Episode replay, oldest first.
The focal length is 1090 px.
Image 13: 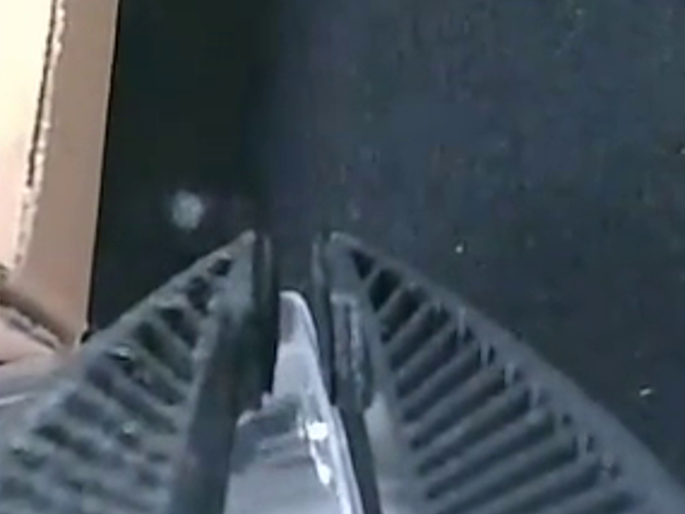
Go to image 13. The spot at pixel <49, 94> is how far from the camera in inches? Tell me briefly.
The spot at pixel <49, 94> sits 5.8 inches from the camera.
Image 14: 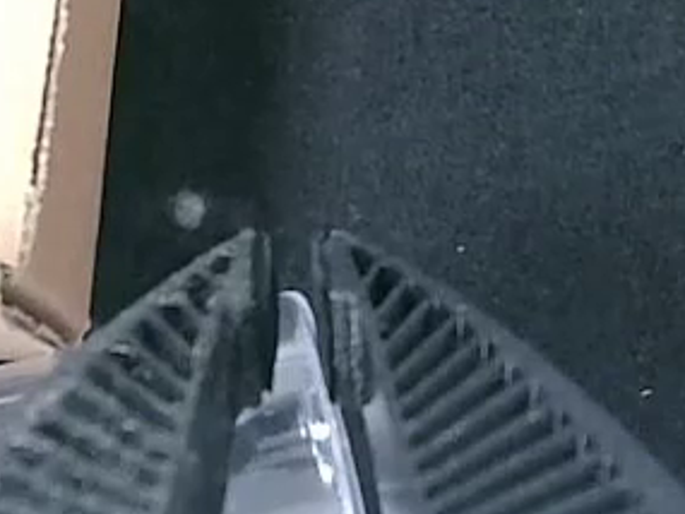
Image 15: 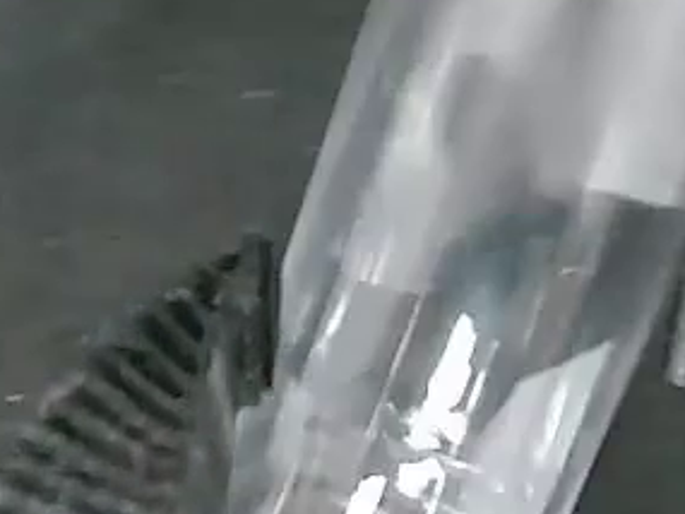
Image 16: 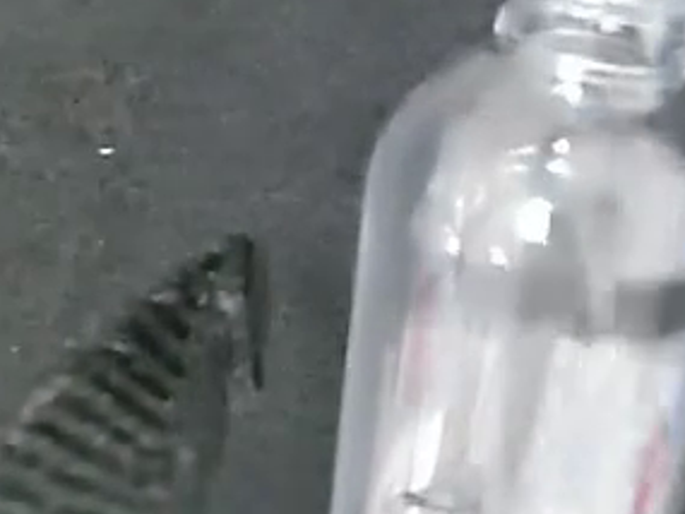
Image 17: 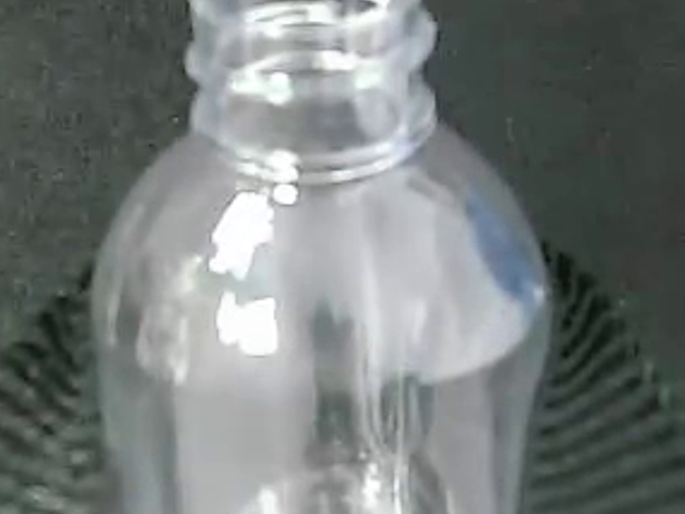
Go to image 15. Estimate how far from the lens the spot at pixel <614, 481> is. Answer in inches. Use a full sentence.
The spot at pixel <614, 481> appears at a camera distance of 6.4 inches.
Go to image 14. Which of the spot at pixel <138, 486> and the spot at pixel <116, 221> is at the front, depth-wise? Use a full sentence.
Comparing how far the spot at pixel <138, 486> and the spot at pixel <116, 221> are from the camera, the nearer is the spot at pixel <138, 486>.
